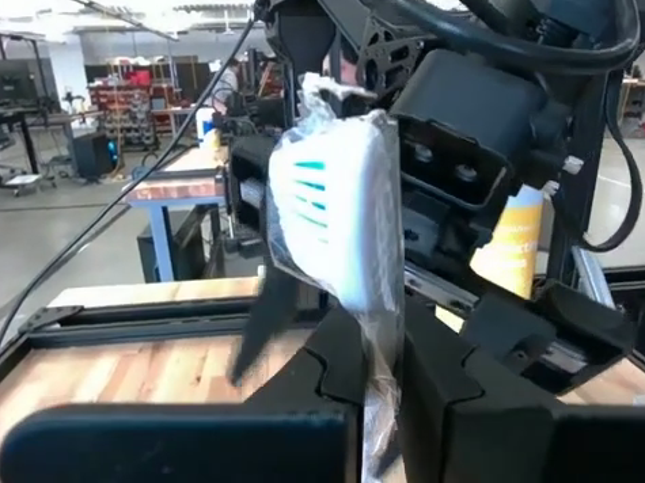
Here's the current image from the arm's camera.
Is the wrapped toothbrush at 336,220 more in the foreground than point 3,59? yes
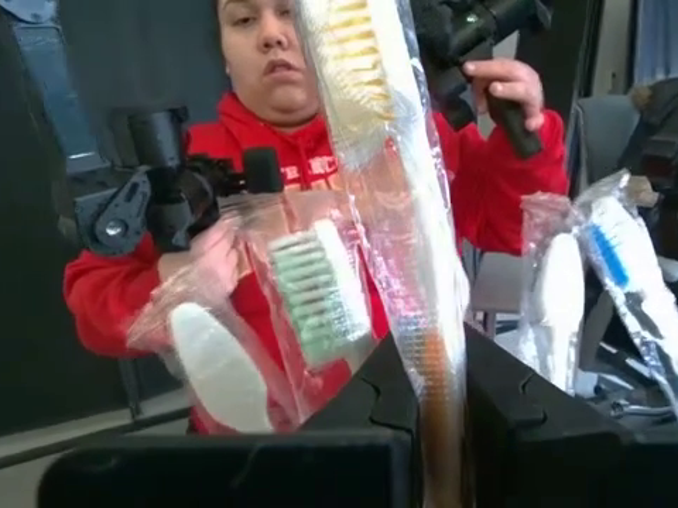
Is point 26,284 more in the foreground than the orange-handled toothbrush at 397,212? no
